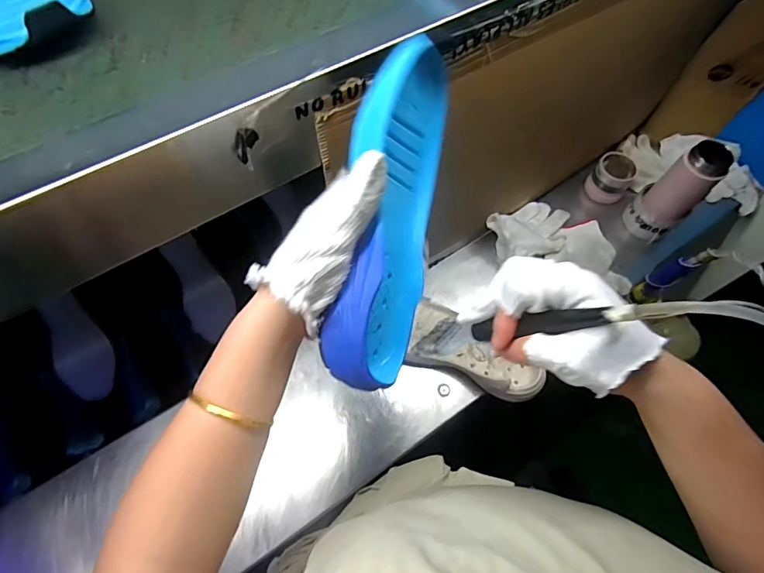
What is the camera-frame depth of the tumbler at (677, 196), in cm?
69.7
